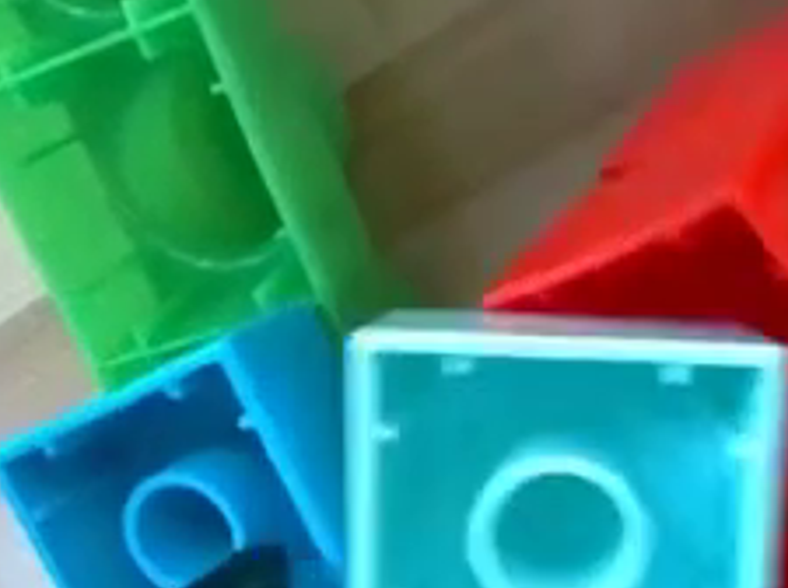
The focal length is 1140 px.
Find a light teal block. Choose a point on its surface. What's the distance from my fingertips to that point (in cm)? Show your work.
Where the fingertips would meet: at (570, 587), depth: about 11.0 cm
Light teal block: at (558, 537), depth: about 8.9 cm
Forward = object depth - fingertip depth = 8.9 - 11.0 = -2.1 cm
Right of the fingertips: about -0.3 cm
Down from the fingertips: about -0.7 cm
Total distance = sqrt(forward^2 + right^2 + down^2) = sqrt((-2.1)^2 + (-0.3)^2 + (-0.7)^2) = 2.2 cm
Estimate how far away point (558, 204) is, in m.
0.15
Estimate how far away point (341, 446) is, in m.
0.11
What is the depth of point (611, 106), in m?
0.15
